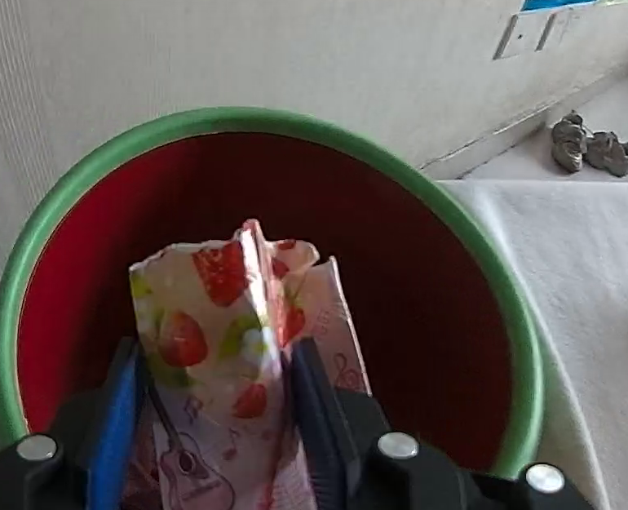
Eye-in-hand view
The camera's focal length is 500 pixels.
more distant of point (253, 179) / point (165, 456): Point (253, 179)
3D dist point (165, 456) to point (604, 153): 135.4 centimetres
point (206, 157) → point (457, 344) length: 16.9 centimetres
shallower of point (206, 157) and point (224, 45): Point (206, 157)
